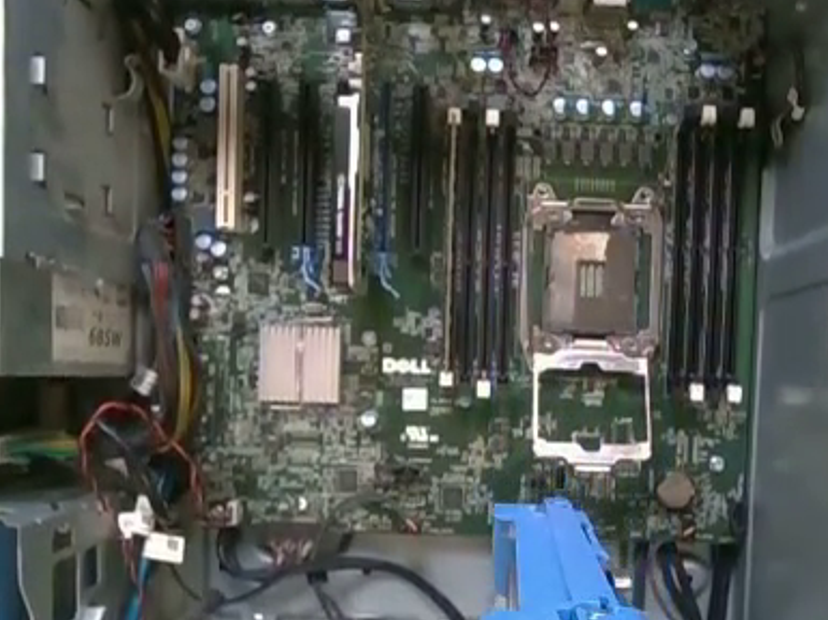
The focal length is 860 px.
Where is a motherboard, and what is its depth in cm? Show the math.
Pixel: (474, 222)
Edge pixels: (194, 254), (753, 268)
Size in pixels = sqrt((753 - 194)**2 + (268 - 254)**2) = 559 px
True size ~ 30.5 cm
Depth = focal length * true size / size in pixels = 860 * 30.5 / 559 = 46.9 cm
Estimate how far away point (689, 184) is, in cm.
46.7
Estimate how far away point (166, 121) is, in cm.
45.2
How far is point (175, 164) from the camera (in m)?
0.46
